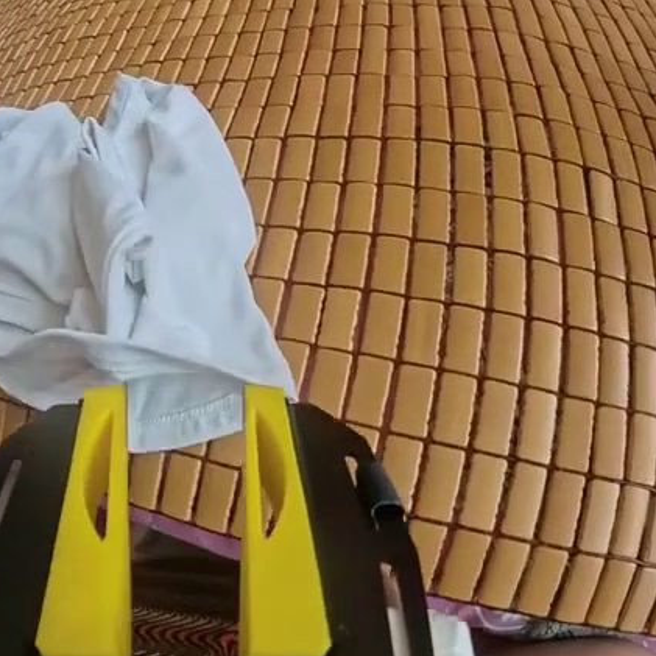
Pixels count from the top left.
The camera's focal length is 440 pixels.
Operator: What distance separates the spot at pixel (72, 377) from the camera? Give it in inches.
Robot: approx. 9.4 inches
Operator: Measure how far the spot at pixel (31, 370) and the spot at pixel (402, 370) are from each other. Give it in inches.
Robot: approx. 9.2 inches
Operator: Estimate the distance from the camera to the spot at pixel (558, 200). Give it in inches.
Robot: approx. 10.5 inches
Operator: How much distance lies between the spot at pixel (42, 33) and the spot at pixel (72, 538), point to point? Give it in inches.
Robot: approx. 25.1 inches
